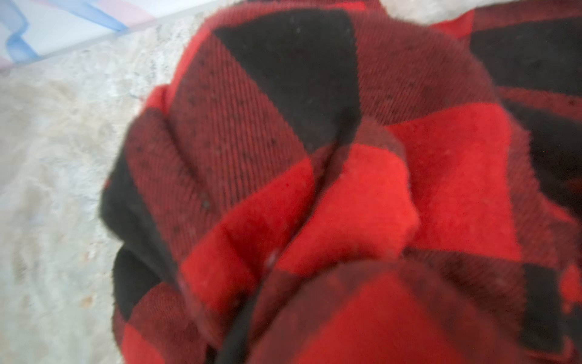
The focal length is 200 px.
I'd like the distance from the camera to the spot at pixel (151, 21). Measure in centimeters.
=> approximately 17.9 cm
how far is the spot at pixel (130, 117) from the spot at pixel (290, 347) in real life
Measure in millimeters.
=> approximately 191 mm
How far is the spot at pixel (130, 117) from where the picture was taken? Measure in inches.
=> approximately 6.3 in
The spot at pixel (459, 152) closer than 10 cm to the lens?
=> yes
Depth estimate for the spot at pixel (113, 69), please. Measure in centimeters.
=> approximately 17.1 cm
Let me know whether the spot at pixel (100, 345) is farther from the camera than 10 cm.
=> yes
